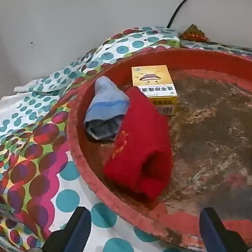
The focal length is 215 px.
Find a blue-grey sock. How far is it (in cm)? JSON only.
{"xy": [104, 110], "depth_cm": 21.5}
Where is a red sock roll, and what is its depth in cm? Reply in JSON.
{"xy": [139, 145], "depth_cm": 16.3}
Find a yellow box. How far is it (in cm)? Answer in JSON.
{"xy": [155, 88], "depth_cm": 25.2}
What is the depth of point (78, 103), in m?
0.22
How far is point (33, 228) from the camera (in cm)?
18.0
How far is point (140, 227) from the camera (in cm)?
12.8
